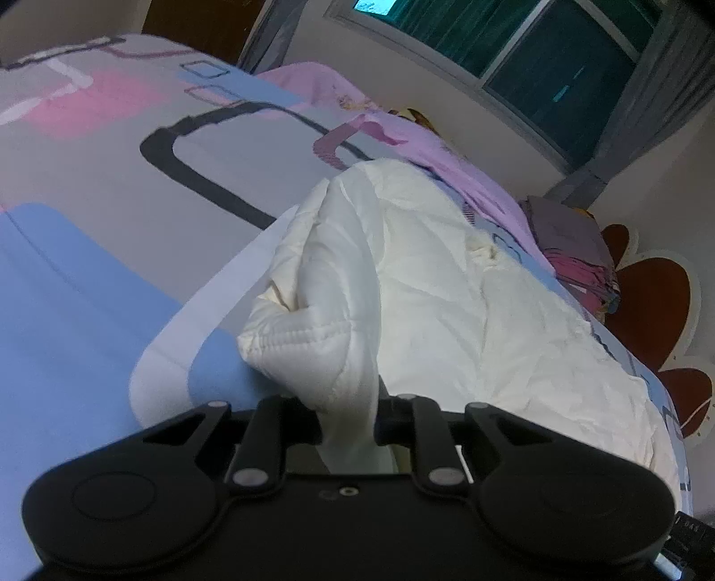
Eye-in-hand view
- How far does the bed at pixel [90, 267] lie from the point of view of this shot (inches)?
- The bed at pixel [90, 267] has a depth from the camera of 6.2 inches.
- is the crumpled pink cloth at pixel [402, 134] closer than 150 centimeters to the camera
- yes
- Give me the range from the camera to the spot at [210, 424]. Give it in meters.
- The range from the camera to the spot at [210, 424] is 0.080 meters.
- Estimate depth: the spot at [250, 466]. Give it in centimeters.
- The depth of the spot at [250, 466] is 6.3 centimeters.
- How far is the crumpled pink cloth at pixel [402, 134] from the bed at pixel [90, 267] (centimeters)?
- The distance of the crumpled pink cloth at pixel [402, 134] from the bed at pixel [90, 267] is about 62.1 centimeters.
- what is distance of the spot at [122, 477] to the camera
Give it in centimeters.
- The spot at [122, 477] appears at a camera distance of 5.0 centimeters.
